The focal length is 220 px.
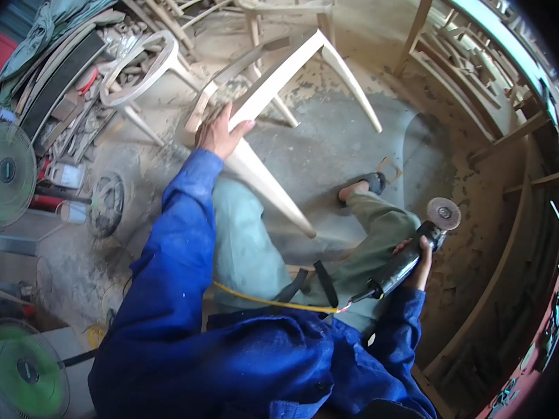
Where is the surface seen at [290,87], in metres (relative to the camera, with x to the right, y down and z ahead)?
(0.074, -0.695, 1.085)

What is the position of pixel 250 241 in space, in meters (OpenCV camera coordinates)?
(-0.065, 0.072, 0.477)

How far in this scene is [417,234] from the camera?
0.451 metres

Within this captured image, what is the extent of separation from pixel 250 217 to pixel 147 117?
4.295 ft

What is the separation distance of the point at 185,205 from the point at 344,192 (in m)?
0.711

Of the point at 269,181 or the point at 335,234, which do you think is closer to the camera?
the point at 269,181

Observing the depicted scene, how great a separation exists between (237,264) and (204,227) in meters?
0.126

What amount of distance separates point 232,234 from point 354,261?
11.50 inches

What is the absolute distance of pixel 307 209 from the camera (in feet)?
3.230

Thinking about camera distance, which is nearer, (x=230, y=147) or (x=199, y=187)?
(x=199, y=187)

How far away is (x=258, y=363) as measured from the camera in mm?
173

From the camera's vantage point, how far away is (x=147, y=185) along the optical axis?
3.582 ft

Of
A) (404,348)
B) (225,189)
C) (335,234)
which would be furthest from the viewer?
(335,234)

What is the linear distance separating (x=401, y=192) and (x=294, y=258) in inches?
24.29

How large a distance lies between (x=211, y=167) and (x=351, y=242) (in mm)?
761

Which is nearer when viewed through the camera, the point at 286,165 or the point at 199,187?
the point at 199,187

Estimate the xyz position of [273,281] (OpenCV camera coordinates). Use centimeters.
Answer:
(-1.2, 16.3, 46.7)

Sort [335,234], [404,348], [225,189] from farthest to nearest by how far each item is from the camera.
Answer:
[335,234] → [225,189] → [404,348]

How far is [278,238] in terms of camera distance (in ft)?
3.249

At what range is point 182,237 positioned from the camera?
12.85 inches

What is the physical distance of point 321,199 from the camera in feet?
3.225

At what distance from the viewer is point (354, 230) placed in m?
0.941

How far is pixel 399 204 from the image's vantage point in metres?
0.926
